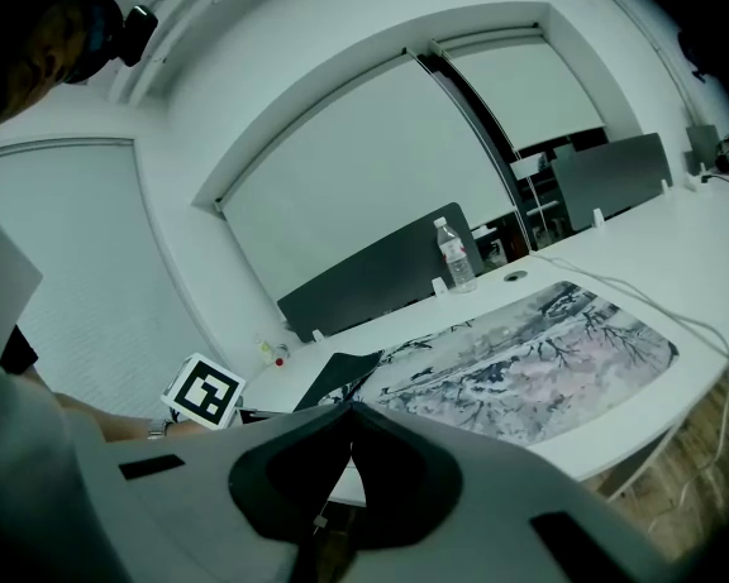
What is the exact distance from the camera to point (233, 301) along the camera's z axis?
0.854 meters

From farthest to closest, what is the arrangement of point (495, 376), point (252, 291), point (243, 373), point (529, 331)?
point (252, 291)
point (243, 373)
point (529, 331)
point (495, 376)

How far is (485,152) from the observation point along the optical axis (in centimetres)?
61.3

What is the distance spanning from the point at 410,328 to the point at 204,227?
1.165 metres

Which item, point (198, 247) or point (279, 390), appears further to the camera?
point (198, 247)

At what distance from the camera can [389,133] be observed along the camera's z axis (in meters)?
0.670

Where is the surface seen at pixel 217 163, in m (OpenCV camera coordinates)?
(-0.713, -0.651, 0.709)

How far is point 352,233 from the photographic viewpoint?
0.815 meters

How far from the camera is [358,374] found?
0.417 meters

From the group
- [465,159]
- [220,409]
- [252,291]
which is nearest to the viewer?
[220,409]

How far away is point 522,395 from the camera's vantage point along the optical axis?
0.181 metres

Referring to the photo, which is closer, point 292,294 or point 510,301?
point 510,301

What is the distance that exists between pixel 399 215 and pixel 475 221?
1.000 ft

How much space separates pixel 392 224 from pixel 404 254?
218 millimetres

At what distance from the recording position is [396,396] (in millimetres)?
298

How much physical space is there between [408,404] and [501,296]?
344 mm

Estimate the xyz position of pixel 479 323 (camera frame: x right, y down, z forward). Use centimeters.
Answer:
(24.2, 6.3, 37.0)

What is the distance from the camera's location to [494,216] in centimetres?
67.0

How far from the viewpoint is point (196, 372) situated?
0.145m

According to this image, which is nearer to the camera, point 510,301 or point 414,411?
point 414,411

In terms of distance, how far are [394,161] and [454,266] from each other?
50.4 centimetres

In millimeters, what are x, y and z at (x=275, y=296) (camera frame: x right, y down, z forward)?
(-499, 24, 1008)

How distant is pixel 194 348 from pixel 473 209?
4.214 ft
